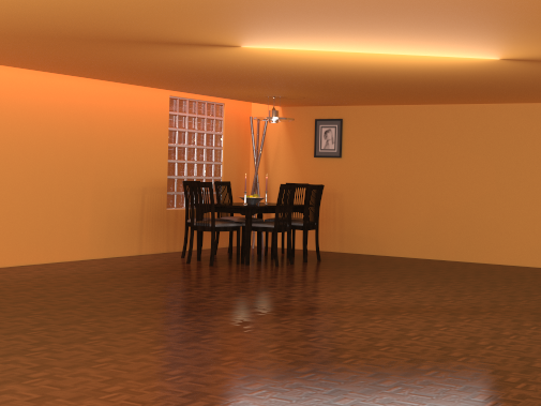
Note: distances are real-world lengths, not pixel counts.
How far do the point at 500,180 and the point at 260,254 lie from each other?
106 inches

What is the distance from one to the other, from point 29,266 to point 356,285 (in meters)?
2.97

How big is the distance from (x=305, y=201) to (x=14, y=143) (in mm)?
2991

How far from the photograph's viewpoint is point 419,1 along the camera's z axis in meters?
4.42

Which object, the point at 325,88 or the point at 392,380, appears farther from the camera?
the point at 325,88

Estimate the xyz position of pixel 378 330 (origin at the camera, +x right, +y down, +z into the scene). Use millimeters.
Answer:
(630, 742, 5548)

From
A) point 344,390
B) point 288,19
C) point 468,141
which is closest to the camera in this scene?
point 344,390

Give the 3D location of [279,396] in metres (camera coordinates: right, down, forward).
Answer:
(0.03, 0.78, 3.82)

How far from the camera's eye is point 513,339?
212 inches

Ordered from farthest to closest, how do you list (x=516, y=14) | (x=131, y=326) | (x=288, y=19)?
(x=131, y=326), (x=288, y=19), (x=516, y=14)

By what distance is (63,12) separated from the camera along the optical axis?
4995 mm

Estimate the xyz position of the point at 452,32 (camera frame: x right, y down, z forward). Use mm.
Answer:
(1021, -955, 5336)

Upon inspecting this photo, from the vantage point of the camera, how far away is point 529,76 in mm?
7459

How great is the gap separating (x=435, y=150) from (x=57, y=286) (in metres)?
4.98

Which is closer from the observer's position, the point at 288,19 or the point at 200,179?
the point at 288,19

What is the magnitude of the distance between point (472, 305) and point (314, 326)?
163cm

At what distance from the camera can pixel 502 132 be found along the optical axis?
33.3 feet

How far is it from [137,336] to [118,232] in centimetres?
470

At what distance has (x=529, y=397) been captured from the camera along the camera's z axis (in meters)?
3.94

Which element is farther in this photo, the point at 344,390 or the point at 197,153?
the point at 197,153

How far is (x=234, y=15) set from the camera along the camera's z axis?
195 inches

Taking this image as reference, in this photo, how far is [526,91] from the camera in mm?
8704

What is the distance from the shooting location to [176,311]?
6.06 metres
